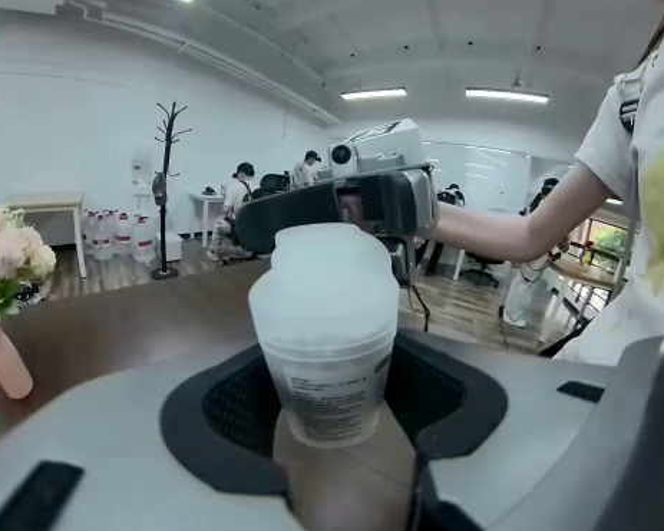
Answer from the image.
Input: How far is the surface at <449, 145> from me, looking through this camera (meters)? Number only.
Output: 3.40
Input: How much distance separates the camera from the surface at <506, 114> (meters)? Number only.
Output: 2.72
Input: How far away from the viewer does the surface at <418, 60> sit (meters)? Number only.
Output: 2.35
Input: how far away is the surface at <418, 60> from the surface at <506, 114>
Use meters. Number only.
Output: 1.98
